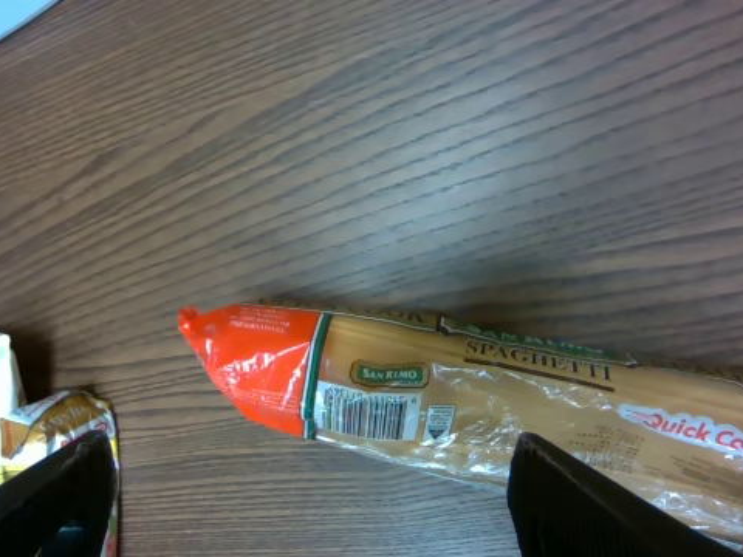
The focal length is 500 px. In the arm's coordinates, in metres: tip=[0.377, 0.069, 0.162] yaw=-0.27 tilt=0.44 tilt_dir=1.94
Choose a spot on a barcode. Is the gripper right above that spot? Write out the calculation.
Barcode: pixel (373, 416)
Spot straight below the gripper: (389, 336)
Gap right in the picture ≈ -0.005 m
Gap up in the picture ≈ -0.032 m
Picture right, in the arm's axes = (cos(yaw), sin(yaw)) = (cos(-0.27), sin(-0.27)) = (0.964, -0.267)
Picture up, in the arm's axes = (-sin(yaw), cos(yaw)) = (0.267, 0.964)
Move = gap right * picture right + gap up * picture up = -0.005 * (0.964, -0.267) + (-0.032) * (0.267, 0.964) = (-0.013, -0.030) m
New position = tip + move = (0.377, 0.069) + (-0.013, -0.030) = (0.364, 0.039) m
Distance to move = sqrt((-0.013)^2 + (-0.030)^2) = 0.033 m
Lined up (within 0.02 m)? 0.033 >= 0.02, so no
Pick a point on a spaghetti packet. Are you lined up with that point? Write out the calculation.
Spaghetti packet: pixel (412, 387)
Spot straight below the gripper: (389, 336)
Gap right in the picture ≈ 0.011 m
Gap up in the picture ≈ -0.019 m
Picture right, in the arm's axes = (cos(yaw), sin(yaw)) = (cos(-0.27), sin(-0.27)) = (0.964, -0.267)
Picture up, in the arm's axes = (-sin(yaw), cos(yaw)) = (0.267, 0.964)
Move = gap right * picture right + gap up * picture up = 0.011 * (0.964, -0.267) + (-0.019) * (0.267, 0.964) = (0.006, -0.021) m
New position = tip + move = (0.377, 0.069) + (0.006, -0.021) = (0.383, 0.048) m
Distance to move = sqrt(0.006^2 + (-0.021)^2) = 0.022 m
Lined up (within 0.02 m)? 0.022 >= 0.02, so no
